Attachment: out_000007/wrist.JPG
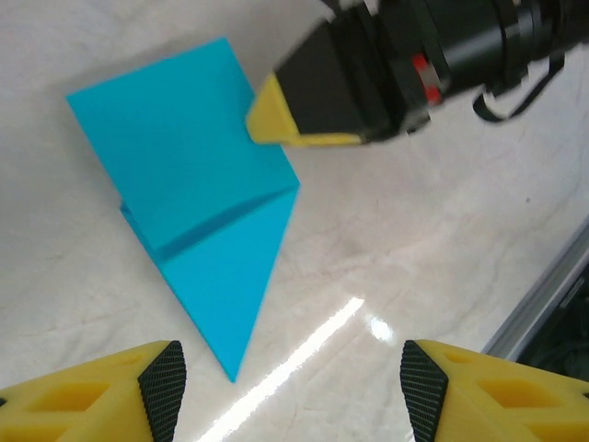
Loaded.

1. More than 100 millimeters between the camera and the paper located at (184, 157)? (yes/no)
yes
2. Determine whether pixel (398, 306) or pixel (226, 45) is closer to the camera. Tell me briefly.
Pixel (226, 45) is closest.
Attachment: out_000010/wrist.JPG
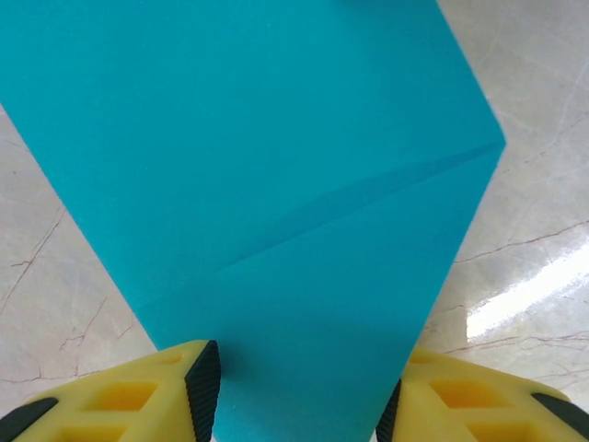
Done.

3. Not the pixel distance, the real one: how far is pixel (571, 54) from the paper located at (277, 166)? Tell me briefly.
~69 millimeters
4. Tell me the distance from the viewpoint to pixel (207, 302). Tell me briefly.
Estimated at 93 millimeters.
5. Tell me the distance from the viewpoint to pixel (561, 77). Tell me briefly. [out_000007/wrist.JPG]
It's 388 millimeters away.
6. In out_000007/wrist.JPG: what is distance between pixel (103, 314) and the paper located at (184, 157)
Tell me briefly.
Close to 103 millimeters.
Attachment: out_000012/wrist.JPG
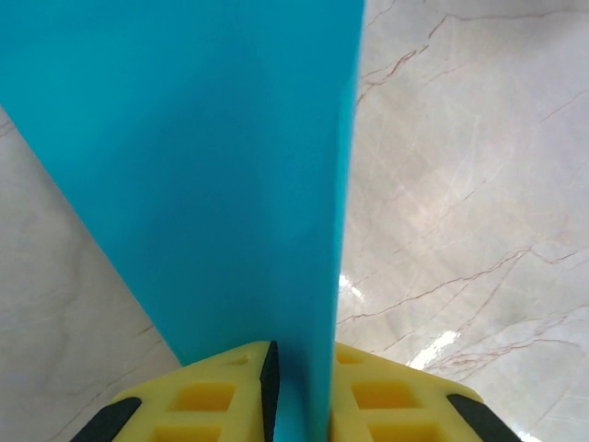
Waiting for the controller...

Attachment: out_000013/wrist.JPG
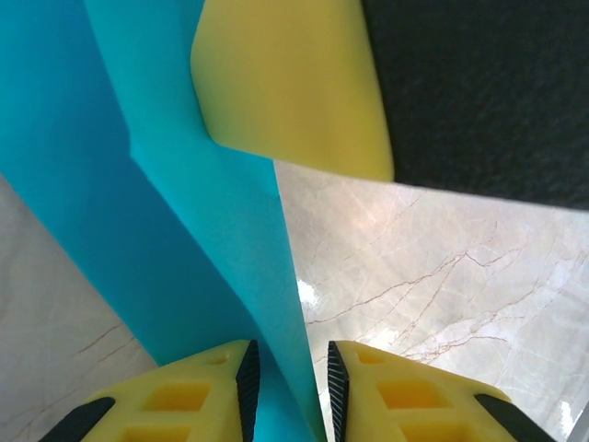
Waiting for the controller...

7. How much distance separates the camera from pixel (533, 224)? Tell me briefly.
It's 171 millimeters away.
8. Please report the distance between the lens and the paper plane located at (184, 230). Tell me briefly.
Approximately 77 millimeters.
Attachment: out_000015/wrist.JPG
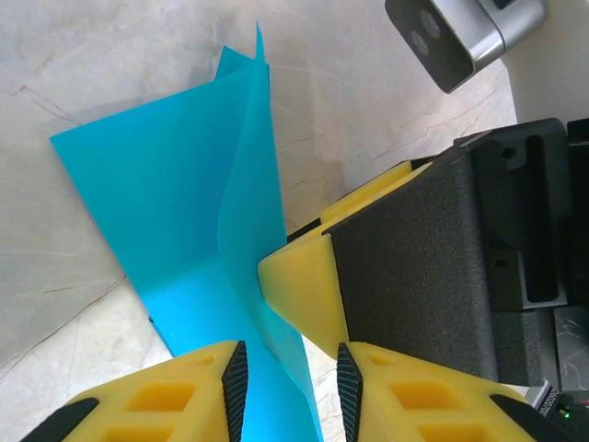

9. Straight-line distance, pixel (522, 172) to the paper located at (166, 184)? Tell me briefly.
approx 100 millimeters
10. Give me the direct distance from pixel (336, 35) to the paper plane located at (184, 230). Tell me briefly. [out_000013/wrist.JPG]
Looks like 55 millimeters.
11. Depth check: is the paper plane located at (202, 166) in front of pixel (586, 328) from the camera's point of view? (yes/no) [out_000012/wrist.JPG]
yes
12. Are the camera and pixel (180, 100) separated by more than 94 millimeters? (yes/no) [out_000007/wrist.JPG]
yes
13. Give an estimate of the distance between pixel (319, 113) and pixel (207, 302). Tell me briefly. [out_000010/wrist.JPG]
Looks like 54 millimeters.
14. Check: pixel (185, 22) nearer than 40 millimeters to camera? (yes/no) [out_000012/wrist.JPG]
no
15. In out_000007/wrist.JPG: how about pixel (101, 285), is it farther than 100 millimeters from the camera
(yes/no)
yes
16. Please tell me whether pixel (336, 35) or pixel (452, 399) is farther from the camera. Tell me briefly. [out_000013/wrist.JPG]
Looks like pixel (452, 399).
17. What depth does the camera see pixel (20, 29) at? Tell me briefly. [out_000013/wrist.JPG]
Maybe 61 millimeters.
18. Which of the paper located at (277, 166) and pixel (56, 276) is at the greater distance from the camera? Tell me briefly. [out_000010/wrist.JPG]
Pixel (56, 276), by depth.
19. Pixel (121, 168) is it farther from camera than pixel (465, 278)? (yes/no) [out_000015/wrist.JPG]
yes
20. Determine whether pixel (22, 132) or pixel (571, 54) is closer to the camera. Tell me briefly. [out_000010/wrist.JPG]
Pixel (571, 54) is in front.
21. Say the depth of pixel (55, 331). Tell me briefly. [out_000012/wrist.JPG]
Estimated at 74 millimeters.
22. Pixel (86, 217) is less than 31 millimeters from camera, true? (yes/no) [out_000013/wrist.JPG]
no
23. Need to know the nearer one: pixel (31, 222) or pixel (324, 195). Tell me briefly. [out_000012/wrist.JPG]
It looks like pixel (31, 222) is nearer.
